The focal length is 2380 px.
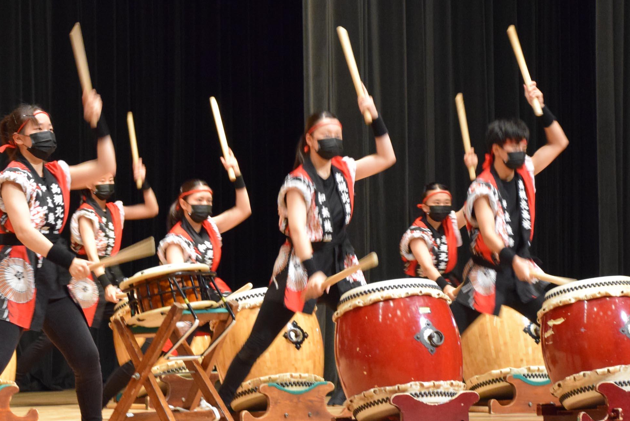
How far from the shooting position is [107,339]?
16543mm

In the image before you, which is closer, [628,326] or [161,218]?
[628,326]

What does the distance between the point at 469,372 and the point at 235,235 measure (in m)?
6.13

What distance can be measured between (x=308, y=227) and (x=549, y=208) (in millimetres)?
7431

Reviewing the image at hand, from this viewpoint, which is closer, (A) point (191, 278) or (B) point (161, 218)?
(A) point (191, 278)

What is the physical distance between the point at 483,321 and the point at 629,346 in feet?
6.46

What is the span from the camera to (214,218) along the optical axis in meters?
12.1

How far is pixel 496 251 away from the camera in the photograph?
9.66 meters

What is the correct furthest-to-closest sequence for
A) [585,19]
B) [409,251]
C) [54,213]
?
1. [585,19]
2. [409,251]
3. [54,213]

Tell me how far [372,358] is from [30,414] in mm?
3600

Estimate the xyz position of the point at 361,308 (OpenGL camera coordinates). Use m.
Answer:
(0.16, -0.33, -8.08)

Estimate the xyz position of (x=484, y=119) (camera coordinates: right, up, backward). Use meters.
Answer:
(1.05, 0.56, -14.73)

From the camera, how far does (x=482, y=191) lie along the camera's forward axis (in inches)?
387

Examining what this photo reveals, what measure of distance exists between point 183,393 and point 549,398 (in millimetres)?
1827

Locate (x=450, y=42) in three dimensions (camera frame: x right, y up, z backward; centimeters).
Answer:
(82, 102, -1450)

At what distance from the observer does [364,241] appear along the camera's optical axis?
42.6 ft

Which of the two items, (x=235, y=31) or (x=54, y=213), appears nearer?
(x=54, y=213)

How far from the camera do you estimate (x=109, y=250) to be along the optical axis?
11.9 meters

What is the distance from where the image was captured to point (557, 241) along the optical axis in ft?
51.4

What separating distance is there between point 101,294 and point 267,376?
1.88 m

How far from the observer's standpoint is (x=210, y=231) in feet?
39.3

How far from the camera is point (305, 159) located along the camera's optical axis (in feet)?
28.1

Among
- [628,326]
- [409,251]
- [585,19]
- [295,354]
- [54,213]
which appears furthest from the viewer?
[585,19]
